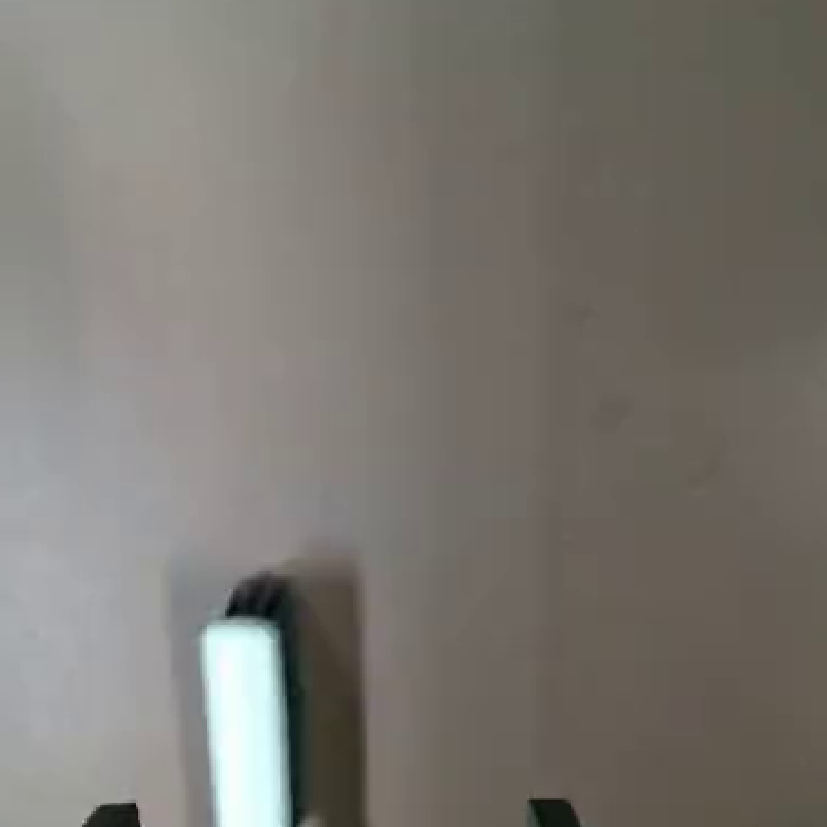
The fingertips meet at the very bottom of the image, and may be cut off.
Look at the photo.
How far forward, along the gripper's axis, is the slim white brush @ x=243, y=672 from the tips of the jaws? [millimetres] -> Close to 262 millimetres.
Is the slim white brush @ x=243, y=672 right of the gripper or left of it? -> Left, judging by the image.
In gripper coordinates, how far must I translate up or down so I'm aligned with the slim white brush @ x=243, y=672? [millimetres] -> Shift 50 millimetres down.
